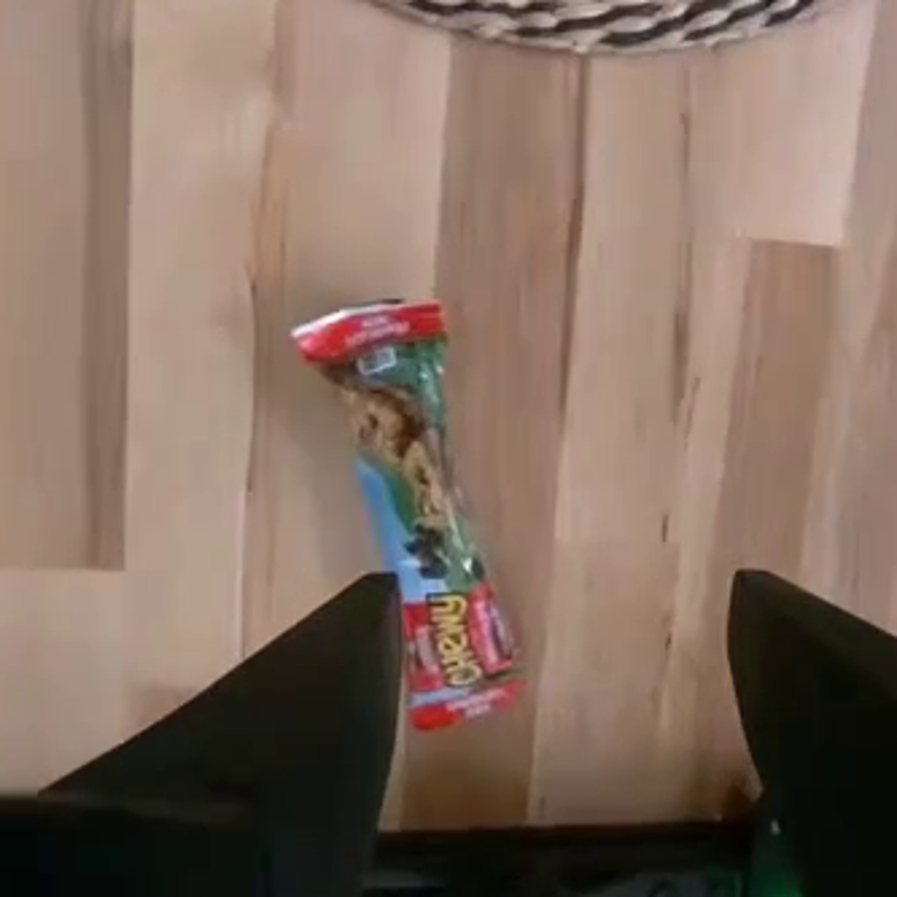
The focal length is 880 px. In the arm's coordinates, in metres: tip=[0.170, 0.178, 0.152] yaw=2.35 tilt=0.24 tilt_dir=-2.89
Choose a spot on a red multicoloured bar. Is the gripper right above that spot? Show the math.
Red multicoloured bar: at (421, 558)
Going straight down, the gripper lands at: (451, 442)
Error right in the image ≈ -0.010 m
Error up in the image ≈ -0.033 m
Image right, in the arm's axes = (cos(yaw), sin(yaw)) = (cos(2.35), sin(2.35)) = (-0.703, 0.711)
Image up, in the arm's axes = (-sin(yaw), cos(yaw)) = (-0.711, -0.703)
Move = error right × image right + error up × image up = -0.010 × (-0.703, 0.711) + (-0.033) × (-0.711, -0.703) = (0.030, 0.016) m
New position = tip + move = (0.170, 0.178) + (0.030, 0.016) = (0.200, 0.194) m
Length of the move = √(0.030² + 0.016²) = 0.034 m
Lined up (within 0.02 m)? 0.034 ≥ 0.02, so no
